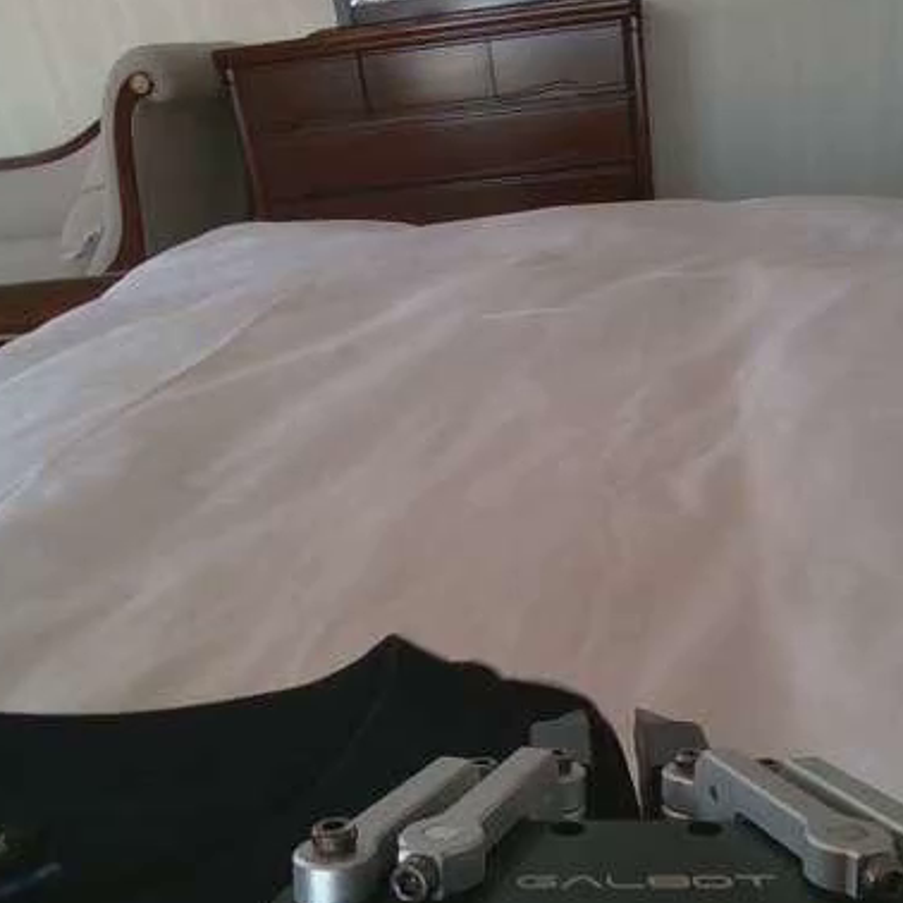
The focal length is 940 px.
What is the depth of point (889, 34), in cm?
271.2
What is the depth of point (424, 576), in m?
0.385
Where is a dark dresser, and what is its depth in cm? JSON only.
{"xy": [495, 111], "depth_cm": 248.2}
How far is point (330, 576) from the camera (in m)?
0.394
